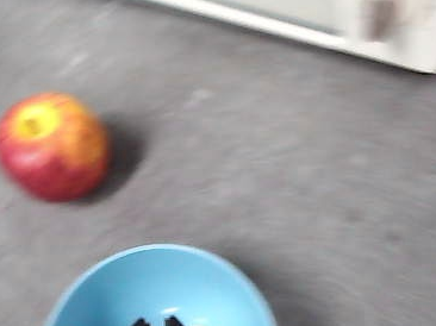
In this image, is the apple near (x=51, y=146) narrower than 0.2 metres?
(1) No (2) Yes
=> (2)
